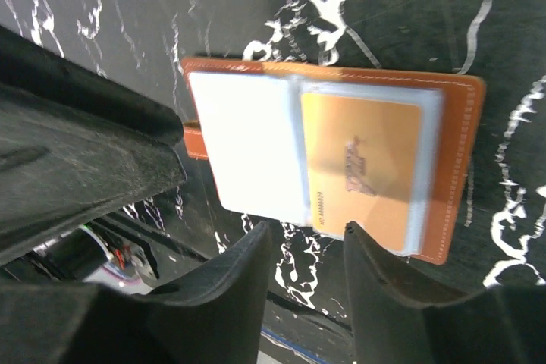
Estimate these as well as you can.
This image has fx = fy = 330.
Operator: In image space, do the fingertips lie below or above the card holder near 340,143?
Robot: In the image, the fingertips are below the card holder near 340,143.
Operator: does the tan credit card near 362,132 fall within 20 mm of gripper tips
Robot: No
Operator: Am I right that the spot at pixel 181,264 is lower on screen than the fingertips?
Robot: Yes.
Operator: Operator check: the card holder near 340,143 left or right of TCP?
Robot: For the card holder near 340,143, it's right.
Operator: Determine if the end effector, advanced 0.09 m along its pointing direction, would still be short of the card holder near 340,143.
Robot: No
